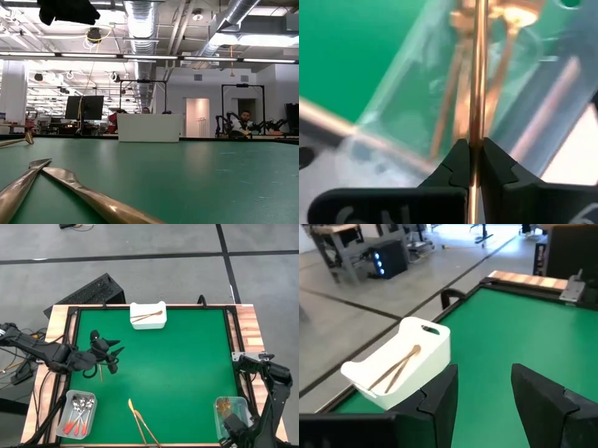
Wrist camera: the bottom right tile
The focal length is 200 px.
pixel <356, 333> z distance from camera - 226 cm
pixel <302, 240> z distance from camera - 466 cm
pixel <379, 269> z distance from camera - 341 cm
pixel <313, 253> z distance from camera - 528 cm
pixel <333, 403> z distance from camera - 42 cm
